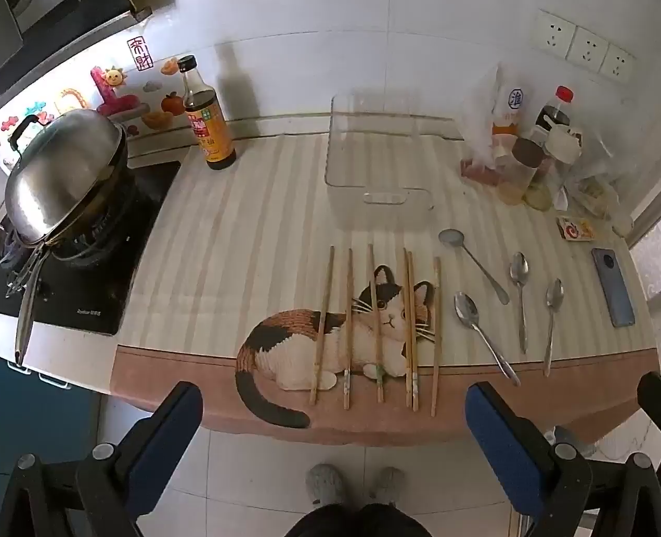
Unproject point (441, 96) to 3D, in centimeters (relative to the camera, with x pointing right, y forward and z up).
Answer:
(21.2, 52.6, 33.4)

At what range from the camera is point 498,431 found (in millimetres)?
78

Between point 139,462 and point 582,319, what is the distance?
568 millimetres

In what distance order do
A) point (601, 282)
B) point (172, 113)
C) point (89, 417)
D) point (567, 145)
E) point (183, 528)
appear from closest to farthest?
point (567, 145)
point (601, 282)
point (172, 113)
point (183, 528)
point (89, 417)

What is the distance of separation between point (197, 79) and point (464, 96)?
0.483 m

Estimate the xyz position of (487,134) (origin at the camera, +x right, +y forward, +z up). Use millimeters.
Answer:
(265, 466, 234)

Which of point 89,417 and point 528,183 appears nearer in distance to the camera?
point 528,183

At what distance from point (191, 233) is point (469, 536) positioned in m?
1.315

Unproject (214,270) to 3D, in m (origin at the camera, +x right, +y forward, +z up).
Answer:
(-0.179, 0.470, -0.002)

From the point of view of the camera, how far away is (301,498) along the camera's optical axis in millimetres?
905

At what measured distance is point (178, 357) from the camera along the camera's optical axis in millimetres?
404

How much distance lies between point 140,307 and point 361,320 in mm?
348

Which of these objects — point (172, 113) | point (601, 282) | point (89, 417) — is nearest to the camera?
point (601, 282)

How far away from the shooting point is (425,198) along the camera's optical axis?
40.6 centimetres

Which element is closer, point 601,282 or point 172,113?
point 601,282

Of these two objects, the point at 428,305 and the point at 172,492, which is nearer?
the point at 428,305

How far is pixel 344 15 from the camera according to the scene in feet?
1.315

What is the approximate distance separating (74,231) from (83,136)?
0.160 m

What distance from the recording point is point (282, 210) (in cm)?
51.9

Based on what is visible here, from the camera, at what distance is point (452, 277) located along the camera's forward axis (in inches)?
17.46

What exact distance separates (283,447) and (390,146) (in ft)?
3.310

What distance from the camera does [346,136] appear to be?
60.4cm

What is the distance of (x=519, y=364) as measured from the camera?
0.373m
